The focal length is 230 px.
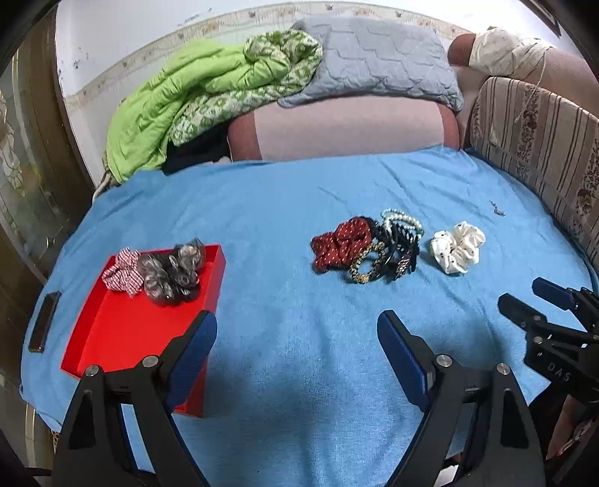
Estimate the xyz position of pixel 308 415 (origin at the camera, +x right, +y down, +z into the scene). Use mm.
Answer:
(9, 155, 175)

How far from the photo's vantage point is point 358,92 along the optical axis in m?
0.57

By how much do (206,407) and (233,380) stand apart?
0.04m

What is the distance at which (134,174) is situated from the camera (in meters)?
0.59

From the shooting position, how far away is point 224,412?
0.592 feet

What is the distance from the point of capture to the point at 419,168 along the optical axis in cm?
52.3

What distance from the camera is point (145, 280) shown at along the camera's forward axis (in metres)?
0.26

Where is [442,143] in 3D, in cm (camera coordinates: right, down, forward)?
(50.2, -37.1, 62.0)

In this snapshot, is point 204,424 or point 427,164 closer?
point 204,424

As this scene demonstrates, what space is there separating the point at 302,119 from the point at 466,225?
0.53 meters

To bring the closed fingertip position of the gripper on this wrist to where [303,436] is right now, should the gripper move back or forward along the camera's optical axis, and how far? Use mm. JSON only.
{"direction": "forward", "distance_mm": 29}

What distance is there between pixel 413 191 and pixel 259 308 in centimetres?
39.5

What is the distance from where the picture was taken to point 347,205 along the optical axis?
0.43 meters

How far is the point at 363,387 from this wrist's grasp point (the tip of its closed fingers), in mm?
133

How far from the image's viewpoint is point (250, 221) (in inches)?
16.48

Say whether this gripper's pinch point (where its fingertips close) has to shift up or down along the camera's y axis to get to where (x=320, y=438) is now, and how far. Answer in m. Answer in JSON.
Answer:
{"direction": "down", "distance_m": 0.136}

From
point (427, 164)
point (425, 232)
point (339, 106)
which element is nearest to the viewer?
point (425, 232)

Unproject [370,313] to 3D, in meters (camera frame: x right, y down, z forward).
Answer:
(0.085, 0.075, 0.254)

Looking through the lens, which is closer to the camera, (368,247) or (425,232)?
(368,247)

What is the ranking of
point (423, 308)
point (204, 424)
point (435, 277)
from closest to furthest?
point (204, 424) < point (423, 308) < point (435, 277)

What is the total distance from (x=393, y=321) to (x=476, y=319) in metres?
0.23

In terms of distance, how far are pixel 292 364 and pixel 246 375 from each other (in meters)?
0.05

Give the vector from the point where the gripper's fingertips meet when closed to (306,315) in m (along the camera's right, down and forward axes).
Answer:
(0.010, 0.042, 0.132)

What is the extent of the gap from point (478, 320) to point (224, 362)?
312mm

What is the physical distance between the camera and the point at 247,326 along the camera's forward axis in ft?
0.85

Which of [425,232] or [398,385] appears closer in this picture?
[398,385]

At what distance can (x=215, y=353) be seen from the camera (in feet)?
0.76
